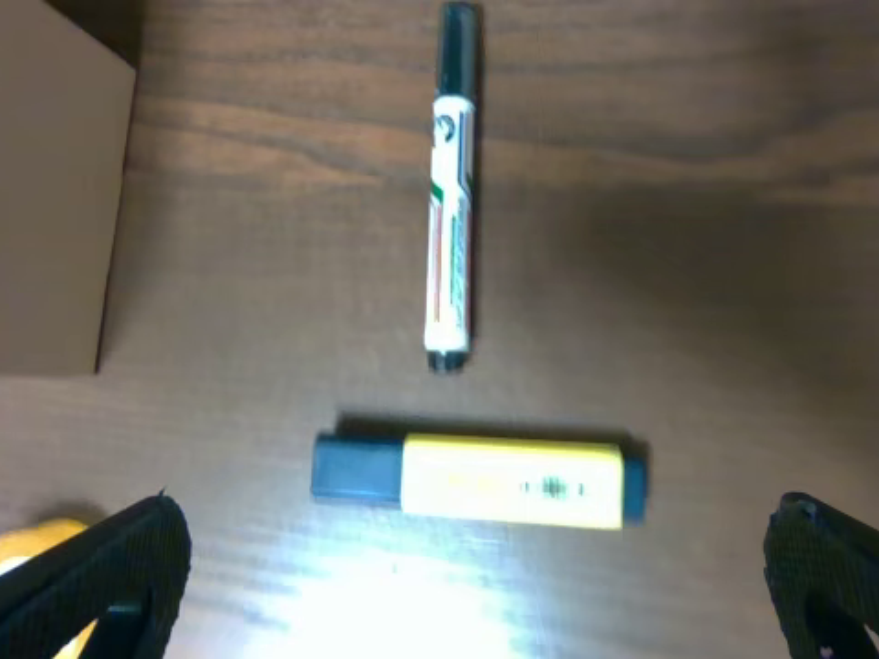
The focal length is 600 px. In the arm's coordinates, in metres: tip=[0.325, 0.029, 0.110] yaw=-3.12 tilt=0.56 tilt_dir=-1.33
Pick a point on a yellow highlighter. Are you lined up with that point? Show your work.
Yellow highlighter: at (533, 482)
Where the gripper would land: (516, 468)
Error right in the image ~ 0.006 m
Error up in the image ~ -0.005 m
Image right, in the arm's axes = (cos(yaw), sin(yaw)) = (cos(-3.12), sin(-3.12)) = (-1.000, -0.022)
Image up, in the arm's axes = (-sin(yaw), cos(yaw)) = (0.022, -1.000)
Move = error right * image right + error up * image up = 0.006 * (-1.000, -0.022) + (-0.005) * (0.022, -1.000) = (-0.006, 0.005) m
Goal = tip + move = (0.325, 0.029) + (-0.006, 0.005) = (0.319, 0.034) m
Length of the move = sqrt((-0.006)**2 + 0.005**2) = 0.008 m
Lined up (within 0.02 m)? 0.008 < 0.02, so yes
